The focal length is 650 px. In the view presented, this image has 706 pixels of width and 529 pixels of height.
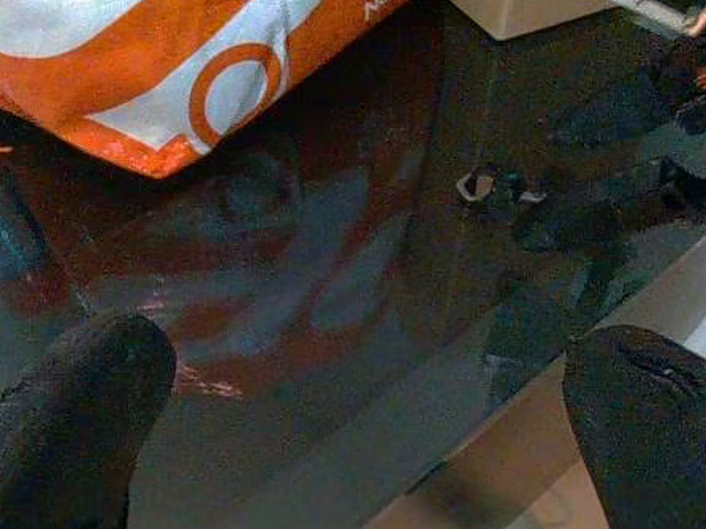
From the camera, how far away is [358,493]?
0.241 meters

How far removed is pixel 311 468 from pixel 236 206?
0.144 m

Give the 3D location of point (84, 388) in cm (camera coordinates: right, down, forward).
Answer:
(-3.2, 1.5, 7.3)

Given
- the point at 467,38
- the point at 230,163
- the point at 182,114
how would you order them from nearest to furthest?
the point at 182,114 < the point at 230,163 < the point at 467,38

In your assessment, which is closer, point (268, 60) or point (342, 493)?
point (342, 493)

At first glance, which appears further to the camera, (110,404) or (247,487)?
(247,487)

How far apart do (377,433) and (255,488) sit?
0.053 m

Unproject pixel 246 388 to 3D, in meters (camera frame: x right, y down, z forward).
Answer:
(-0.046, 0.053, 0.269)

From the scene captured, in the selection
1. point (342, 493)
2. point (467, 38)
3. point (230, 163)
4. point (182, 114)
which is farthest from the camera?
point (467, 38)

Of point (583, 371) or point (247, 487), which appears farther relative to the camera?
point (247, 487)

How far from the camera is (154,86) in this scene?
298 millimetres

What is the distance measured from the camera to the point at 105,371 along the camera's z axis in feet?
0.256

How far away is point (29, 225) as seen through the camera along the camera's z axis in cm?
32.3

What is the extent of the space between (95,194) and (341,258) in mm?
137

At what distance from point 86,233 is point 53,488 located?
0.280 meters

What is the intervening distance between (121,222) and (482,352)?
0.621ft

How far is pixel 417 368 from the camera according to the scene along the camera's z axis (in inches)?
10.80

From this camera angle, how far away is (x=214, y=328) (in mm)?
288

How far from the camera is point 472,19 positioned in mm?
422

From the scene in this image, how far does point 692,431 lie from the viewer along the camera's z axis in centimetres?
7.6

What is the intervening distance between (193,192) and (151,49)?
7.6 centimetres

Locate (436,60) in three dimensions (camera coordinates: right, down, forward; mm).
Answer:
(49, -121, 398)

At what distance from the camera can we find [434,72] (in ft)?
1.287
